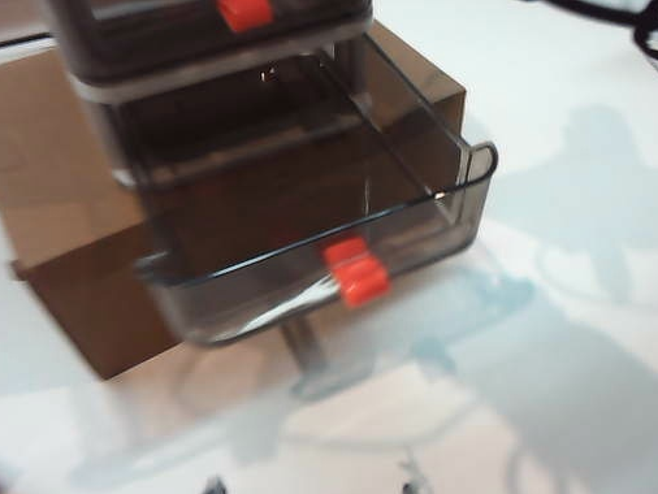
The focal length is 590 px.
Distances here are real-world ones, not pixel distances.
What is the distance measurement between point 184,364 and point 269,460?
0.248 feet

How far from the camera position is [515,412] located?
293mm

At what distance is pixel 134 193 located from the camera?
0.285 metres

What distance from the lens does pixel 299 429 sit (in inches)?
11.67

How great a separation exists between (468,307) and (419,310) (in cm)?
2.9

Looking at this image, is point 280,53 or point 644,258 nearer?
point 280,53

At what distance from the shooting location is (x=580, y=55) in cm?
51.9

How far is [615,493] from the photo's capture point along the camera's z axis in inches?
10.33

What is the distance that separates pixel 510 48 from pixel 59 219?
1.366 ft

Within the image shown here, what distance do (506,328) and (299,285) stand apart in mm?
160

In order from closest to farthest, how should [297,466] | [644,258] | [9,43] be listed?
[297,466]
[644,258]
[9,43]

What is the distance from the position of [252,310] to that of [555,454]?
0.168 metres

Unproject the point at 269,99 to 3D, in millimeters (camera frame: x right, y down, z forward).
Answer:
(-29, -73, 299)

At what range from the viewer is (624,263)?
1.162ft

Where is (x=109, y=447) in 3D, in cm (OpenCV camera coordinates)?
(-10.7, 9.9, 29.7)

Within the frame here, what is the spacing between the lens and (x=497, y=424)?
28.9cm

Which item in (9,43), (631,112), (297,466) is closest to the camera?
(297,466)

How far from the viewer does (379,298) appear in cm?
34.9

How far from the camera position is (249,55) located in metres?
0.256

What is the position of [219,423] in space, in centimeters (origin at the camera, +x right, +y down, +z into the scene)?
(-5.6, 9.0, 30.2)

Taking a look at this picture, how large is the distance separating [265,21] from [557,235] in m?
0.230

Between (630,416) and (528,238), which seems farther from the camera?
(528,238)

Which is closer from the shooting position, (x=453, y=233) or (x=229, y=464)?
(x=453, y=233)
